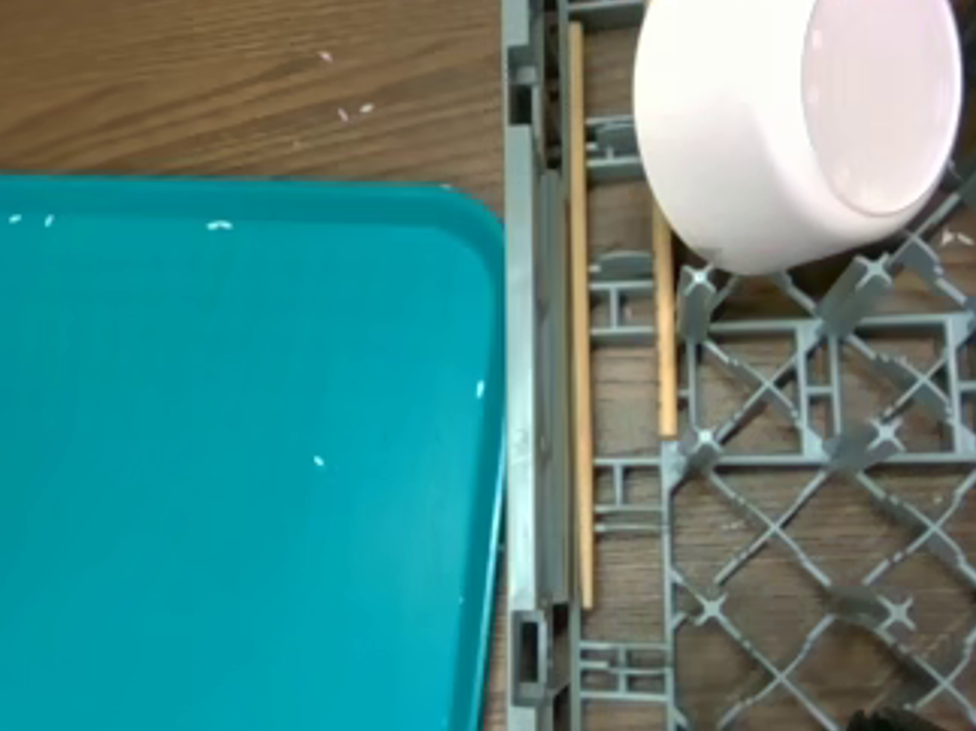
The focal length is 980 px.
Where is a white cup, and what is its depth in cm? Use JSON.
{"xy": [799, 67], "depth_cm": 28.1}
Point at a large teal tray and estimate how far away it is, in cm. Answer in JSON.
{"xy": [107, 493], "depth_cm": 46.1}
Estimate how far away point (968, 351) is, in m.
0.362
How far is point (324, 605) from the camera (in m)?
0.423
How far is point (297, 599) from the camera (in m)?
0.427
